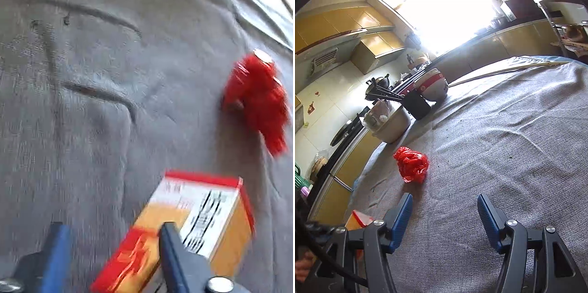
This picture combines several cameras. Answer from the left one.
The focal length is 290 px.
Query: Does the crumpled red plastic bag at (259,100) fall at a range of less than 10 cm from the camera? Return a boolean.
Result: false
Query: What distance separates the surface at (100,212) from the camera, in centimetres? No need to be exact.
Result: 16 cm
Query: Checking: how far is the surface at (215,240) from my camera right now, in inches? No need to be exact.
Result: 5 in
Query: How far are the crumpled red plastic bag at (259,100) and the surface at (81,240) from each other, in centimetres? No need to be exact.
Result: 18 cm
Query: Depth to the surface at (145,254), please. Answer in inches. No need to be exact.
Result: 5 in
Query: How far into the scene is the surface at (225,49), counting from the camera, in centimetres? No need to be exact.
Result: 29 cm
